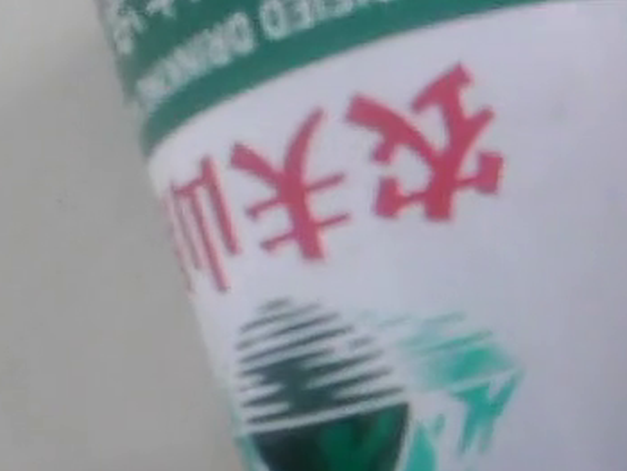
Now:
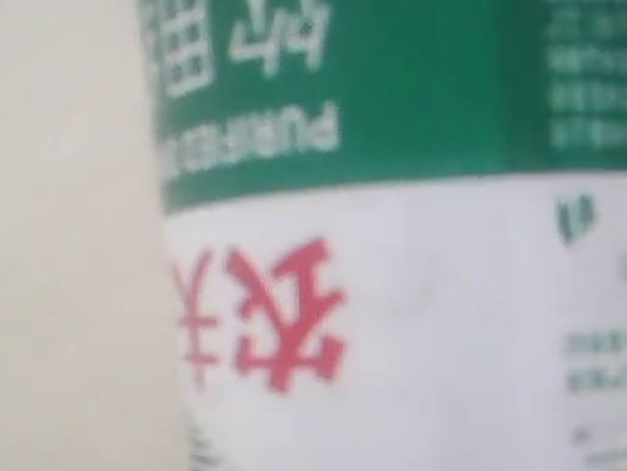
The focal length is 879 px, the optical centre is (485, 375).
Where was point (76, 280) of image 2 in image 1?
out of view
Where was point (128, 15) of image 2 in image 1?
out of view
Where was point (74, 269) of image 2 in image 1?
out of view
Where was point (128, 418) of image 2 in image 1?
out of view
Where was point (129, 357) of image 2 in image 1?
out of view
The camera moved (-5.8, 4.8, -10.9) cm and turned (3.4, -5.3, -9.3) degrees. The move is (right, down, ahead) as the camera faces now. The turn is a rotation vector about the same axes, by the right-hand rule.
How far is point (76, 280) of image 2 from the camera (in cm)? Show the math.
Same point in image 1: out of view, so can't triangulate
Depth by eye ≈ 26.4 cm
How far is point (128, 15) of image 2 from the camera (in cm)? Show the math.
Same point in image 1: out of view, so can't triangulate
Depth by eye ≈ 26.1 cm
